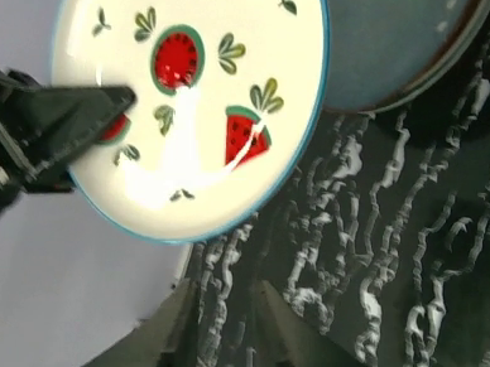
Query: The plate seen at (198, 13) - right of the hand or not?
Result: No.
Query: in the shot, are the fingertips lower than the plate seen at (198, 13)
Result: Yes.
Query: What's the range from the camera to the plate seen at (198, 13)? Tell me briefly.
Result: Along the camera's viewing axis, the plate seen at (198, 13) is 11.0 inches out.
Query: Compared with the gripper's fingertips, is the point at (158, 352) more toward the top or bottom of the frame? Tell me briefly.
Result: The point at (158, 352) is nearer the bottom of the frame than the gripper's fingertips.
